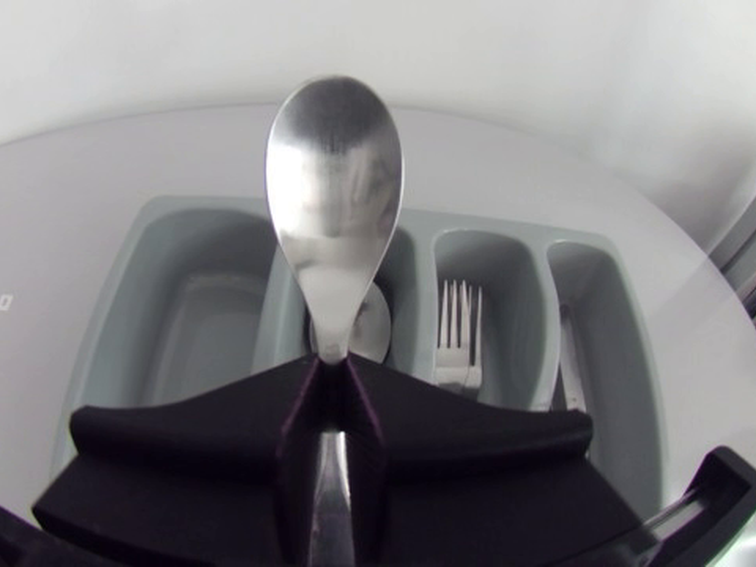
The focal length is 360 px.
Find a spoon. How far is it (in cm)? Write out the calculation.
Location: (336, 163)
Endpoints: (273, 221), (396, 221)
Size in pixels = 396 − 273 = 123 px
Actual size ≈ 3.3 cm
Distance = focal length × actual size ÷ size in pixels = 360 × 3.3 ÷ 123 = 9.7 cm
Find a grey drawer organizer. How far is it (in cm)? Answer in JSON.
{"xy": [199, 315], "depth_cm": 20.0}
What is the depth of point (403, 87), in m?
0.363
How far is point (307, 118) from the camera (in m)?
0.090
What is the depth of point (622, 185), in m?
0.318
